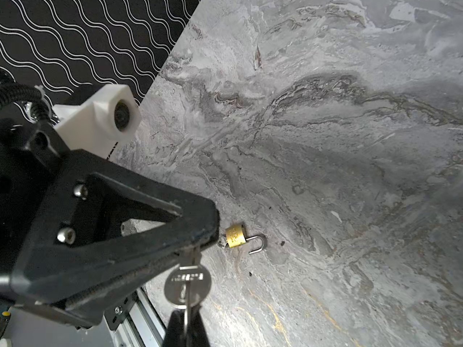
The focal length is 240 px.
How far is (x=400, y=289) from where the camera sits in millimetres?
240

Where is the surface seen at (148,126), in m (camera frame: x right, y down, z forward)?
(-0.198, -0.103, 0.546)

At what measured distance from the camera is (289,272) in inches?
11.21

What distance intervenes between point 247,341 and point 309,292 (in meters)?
0.087

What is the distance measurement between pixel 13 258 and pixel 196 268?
0.248 ft

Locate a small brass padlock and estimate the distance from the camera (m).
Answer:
(237, 235), 0.320 m

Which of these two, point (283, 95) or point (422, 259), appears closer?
point (422, 259)

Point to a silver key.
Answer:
(188, 285)

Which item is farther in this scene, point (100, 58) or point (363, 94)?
point (100, 58)

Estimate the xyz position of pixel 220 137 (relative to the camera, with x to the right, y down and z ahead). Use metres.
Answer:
(-0.024, -0.056, 0.418)

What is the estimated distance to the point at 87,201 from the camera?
10.6 centimetres

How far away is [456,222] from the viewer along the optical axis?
0.243 metres

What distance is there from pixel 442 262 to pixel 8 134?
0.317 metres

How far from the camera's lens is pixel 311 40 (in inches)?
15.72

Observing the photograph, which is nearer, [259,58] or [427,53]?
[427,53]

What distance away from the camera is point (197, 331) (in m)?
0.076

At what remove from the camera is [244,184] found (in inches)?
14.09

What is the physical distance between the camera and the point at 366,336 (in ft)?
0.773
